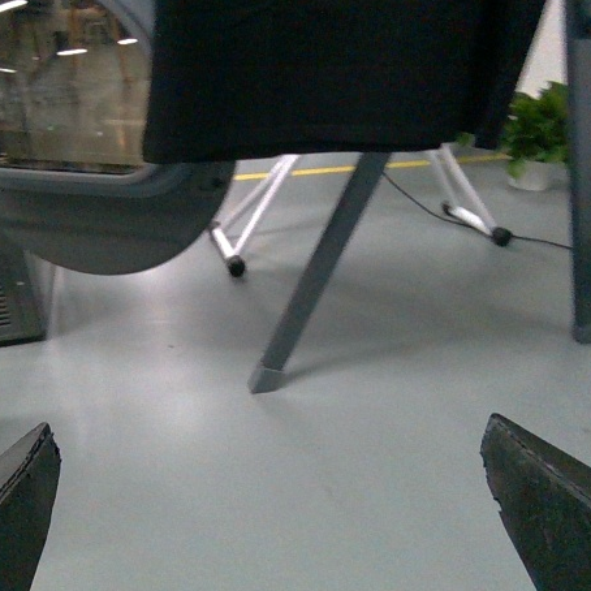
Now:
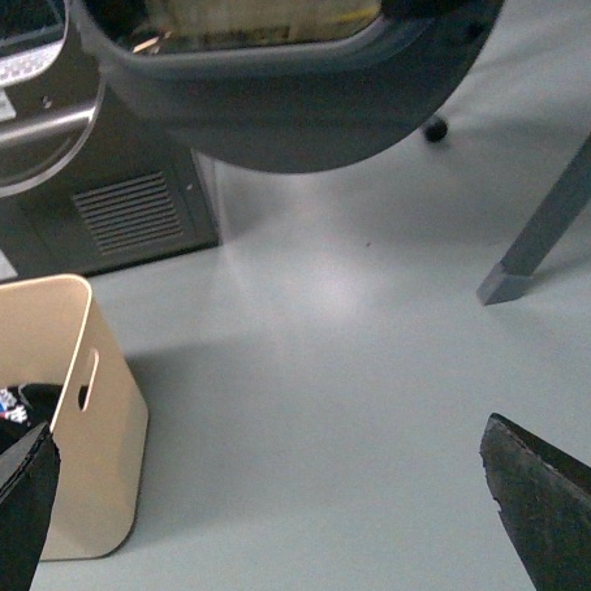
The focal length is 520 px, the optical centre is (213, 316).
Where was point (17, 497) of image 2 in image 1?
on the gripper
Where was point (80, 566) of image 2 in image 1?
out of view
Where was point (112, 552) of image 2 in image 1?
hidden
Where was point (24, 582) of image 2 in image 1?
on the gripper
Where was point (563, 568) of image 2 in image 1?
on the gripper
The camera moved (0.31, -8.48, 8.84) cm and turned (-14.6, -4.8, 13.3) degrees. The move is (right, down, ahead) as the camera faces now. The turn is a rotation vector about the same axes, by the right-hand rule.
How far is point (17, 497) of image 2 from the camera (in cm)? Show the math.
Match in image 1: it moves with the camera, so can't triangulate
Estimated depth ~ 8.2 cm
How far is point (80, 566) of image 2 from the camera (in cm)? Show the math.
Match in image 1: out of view, so can't triangulate
Estimated depth ~ 61.2 cm
